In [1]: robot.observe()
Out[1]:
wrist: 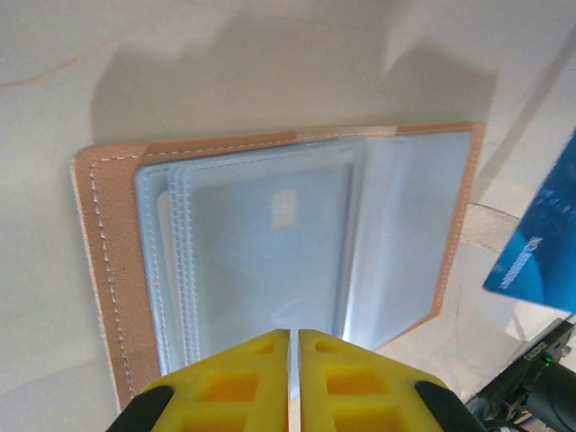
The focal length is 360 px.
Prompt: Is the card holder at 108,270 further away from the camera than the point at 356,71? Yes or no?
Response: no

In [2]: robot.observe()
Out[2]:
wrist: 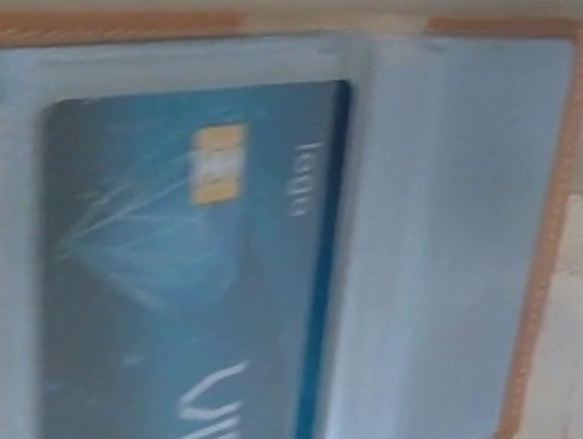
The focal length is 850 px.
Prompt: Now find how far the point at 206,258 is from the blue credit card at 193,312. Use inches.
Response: 0.3 inches

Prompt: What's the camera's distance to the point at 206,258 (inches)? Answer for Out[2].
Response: 4.9 inches

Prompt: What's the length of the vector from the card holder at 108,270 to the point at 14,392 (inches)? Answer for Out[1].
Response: 1.5 inches

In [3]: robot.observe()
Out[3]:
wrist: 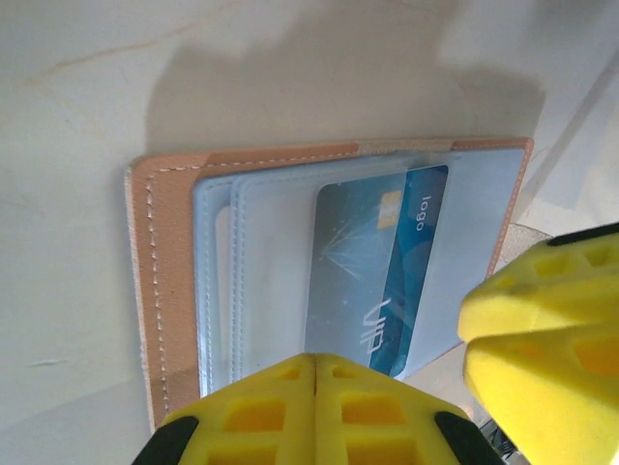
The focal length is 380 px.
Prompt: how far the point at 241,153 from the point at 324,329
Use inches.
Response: 2.2 inches

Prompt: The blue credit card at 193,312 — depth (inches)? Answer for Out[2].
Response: 4.9 inches

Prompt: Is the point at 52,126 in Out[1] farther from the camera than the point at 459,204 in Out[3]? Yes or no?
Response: no

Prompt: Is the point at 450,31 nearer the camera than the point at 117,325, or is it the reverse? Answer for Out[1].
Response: the point at 117,325

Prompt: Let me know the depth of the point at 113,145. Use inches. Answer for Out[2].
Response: 4.2 inches

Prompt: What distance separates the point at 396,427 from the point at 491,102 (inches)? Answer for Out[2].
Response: 2.7 inches

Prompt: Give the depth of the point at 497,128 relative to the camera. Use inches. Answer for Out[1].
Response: 6.8 inches

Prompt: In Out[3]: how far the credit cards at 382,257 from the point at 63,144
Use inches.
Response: 3.3 inches

